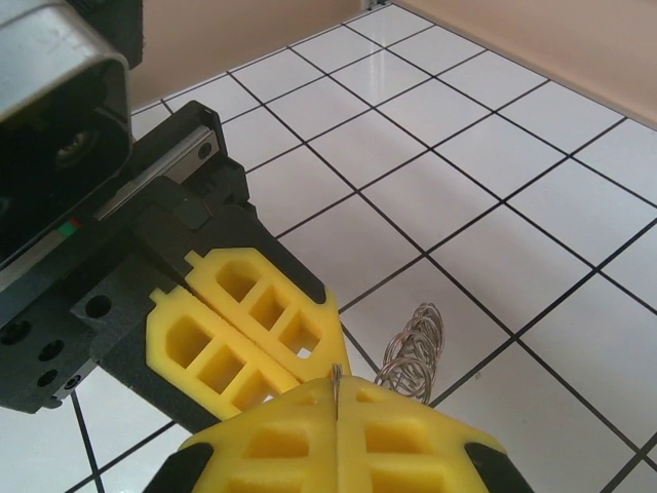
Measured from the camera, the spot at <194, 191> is fifteen centimetres away.
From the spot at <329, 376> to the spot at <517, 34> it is fifty-nine centimetres.
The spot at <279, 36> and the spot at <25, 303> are sixty-three centimetres apart.
